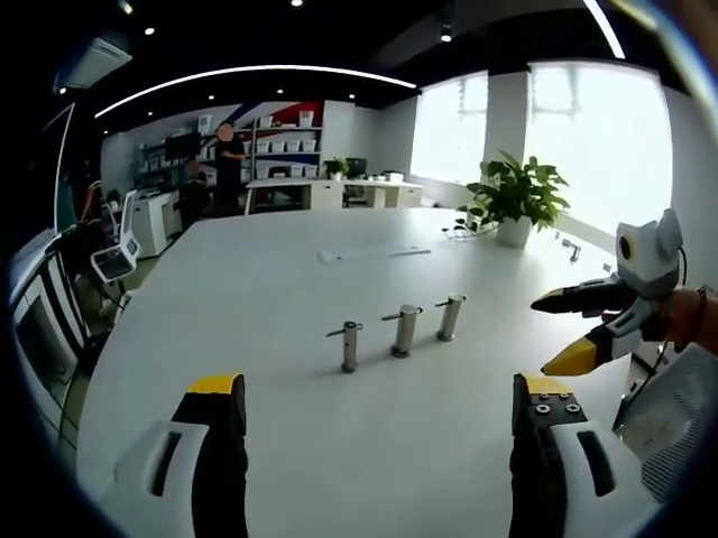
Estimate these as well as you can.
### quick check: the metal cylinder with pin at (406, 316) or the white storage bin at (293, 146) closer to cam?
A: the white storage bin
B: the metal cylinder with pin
B

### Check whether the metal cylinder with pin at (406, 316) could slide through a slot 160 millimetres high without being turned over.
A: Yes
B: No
A

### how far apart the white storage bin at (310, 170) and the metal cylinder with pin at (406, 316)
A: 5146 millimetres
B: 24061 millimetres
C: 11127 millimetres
A

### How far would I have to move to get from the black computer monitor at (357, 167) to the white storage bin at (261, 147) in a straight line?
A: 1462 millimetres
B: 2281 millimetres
B

